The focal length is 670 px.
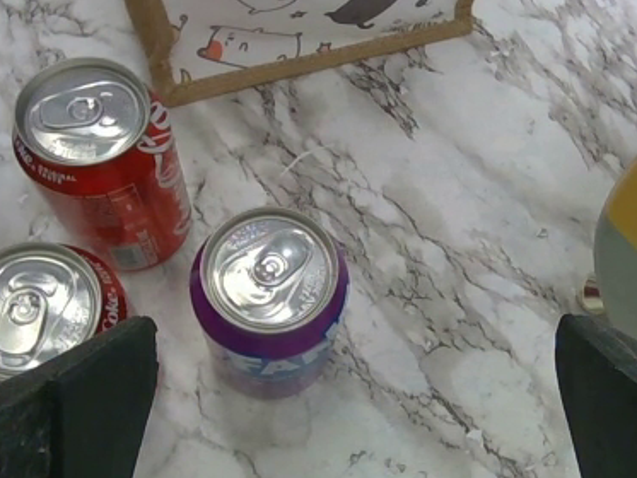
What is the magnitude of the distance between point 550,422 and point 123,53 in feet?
1.130

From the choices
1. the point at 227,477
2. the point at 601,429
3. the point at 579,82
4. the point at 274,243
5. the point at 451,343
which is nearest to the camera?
the point at 601,429

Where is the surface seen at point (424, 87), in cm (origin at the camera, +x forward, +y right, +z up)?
(44.8, 7.1, 10.1)

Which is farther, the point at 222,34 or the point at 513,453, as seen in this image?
the point at 222,34

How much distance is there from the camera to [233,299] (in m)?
0.265

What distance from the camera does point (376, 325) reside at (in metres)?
0.381

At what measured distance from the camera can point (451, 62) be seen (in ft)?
1.503

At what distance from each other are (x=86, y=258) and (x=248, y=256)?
0.062m

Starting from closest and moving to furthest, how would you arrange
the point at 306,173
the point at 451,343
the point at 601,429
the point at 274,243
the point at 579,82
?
the point at 601,429 → the point at 274,243 → the point at 451,343 → the point at 306,173 → the point at 579,82

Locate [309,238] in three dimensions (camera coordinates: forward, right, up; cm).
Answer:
(27.8, -0.3, 0.0)

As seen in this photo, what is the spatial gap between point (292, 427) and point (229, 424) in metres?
0.033

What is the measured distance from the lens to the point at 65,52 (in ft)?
1.444

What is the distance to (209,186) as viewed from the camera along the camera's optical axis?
0.409 m

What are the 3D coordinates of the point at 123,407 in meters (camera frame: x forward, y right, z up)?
(0.133, -0.037, -0.032)

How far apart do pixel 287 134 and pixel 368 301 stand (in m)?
0.119

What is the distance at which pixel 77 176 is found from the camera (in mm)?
286

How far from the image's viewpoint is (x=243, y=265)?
271 millimetres

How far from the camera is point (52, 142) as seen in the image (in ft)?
0.939

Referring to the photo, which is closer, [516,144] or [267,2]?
[267,2]

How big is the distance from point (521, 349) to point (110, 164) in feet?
0.794

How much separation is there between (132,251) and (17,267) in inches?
3.68

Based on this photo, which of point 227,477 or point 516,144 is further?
point 516,144

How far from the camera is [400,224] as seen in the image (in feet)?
1.333
